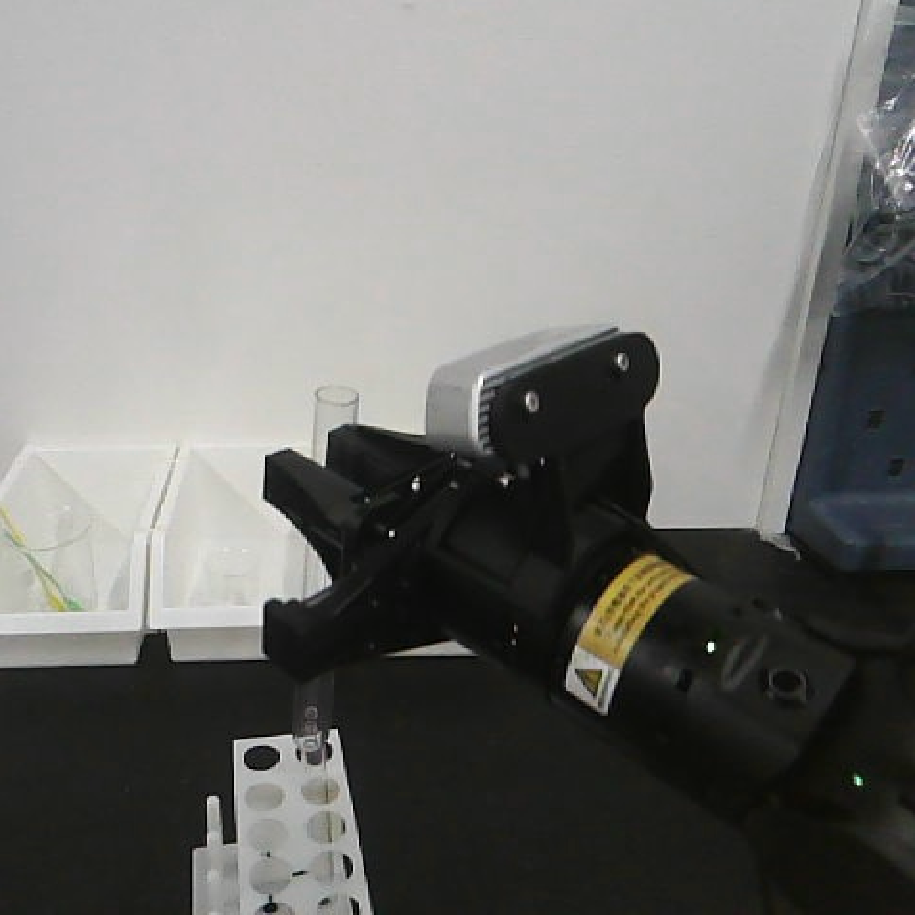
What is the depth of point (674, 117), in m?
0.867
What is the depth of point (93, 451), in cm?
96.3
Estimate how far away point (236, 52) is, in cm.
82.6
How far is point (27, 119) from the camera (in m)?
0.847
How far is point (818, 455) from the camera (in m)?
0.971
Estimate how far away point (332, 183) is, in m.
0.874
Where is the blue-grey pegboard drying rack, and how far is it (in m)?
(879, 488), 0.994 m
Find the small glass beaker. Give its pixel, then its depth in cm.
(233, 570), 94.4 cm
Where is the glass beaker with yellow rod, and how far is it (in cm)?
(58, 543), 98.5 cm
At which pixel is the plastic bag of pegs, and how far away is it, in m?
(914, 217), 0.817 m
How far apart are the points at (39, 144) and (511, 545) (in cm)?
72.9
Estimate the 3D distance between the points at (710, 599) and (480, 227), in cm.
67.6
